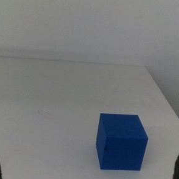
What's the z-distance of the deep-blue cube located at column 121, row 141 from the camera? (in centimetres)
about 32.4 centimetres
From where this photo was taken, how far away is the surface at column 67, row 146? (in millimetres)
about 374 millimetres
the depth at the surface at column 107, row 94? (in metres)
about 0.523 metres
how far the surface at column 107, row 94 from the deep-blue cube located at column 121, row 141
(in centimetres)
about 20.6 centimetres
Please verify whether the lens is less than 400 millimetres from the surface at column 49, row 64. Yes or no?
no
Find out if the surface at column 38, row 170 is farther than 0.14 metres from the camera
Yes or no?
yes
